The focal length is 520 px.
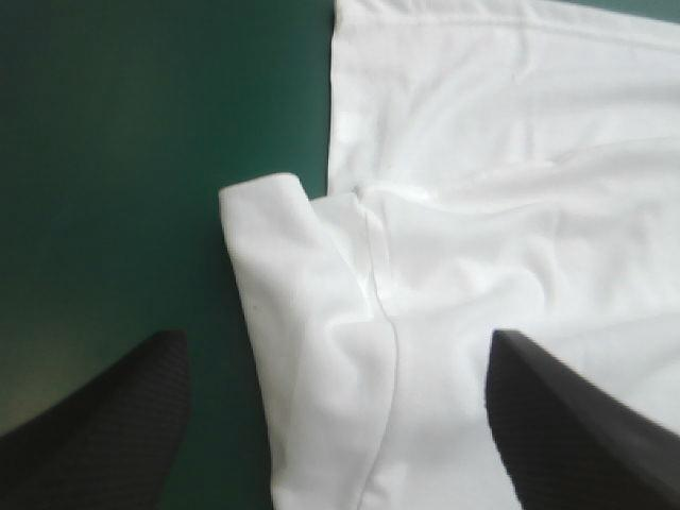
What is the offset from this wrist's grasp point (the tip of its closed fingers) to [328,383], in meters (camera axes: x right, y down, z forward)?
(-0.005, 0.035, 0.106)

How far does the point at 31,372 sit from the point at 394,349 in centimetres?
16.0

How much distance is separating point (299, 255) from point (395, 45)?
0.156 m

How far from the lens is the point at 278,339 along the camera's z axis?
0.755ft

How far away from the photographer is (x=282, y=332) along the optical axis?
0.754 ft

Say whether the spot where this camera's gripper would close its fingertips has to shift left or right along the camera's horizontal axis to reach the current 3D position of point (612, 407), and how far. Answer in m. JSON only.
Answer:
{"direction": "right", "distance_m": 0.042}

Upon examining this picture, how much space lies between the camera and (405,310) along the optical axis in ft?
0.845

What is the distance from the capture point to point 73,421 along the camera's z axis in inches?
3.12

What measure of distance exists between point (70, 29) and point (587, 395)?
1.055 ft

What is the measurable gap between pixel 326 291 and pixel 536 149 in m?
0.155

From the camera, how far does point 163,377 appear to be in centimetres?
10.4

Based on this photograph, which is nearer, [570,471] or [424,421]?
[570,471]

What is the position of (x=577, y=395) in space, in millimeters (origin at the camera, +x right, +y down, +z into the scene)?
(40, 28, 88)

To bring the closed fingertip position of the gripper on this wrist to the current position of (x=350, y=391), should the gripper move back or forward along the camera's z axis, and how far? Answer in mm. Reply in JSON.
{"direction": "forward", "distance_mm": 108}

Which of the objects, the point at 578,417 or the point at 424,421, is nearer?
the point at 578,417

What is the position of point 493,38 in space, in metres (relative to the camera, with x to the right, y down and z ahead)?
(0.098, -0.119, 0.330)

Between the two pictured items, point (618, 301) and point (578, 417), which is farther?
point (618, 301)

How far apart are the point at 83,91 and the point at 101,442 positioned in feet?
0.837

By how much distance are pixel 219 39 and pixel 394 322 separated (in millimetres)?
192

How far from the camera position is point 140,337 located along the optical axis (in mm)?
242

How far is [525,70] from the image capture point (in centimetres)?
32.4

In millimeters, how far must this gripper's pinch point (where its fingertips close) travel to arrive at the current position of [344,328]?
116

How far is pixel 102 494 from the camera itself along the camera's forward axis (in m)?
0.081

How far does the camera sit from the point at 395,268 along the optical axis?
26.6 cm

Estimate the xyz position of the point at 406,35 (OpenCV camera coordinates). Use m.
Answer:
(0.043, -0.118, 0.323)
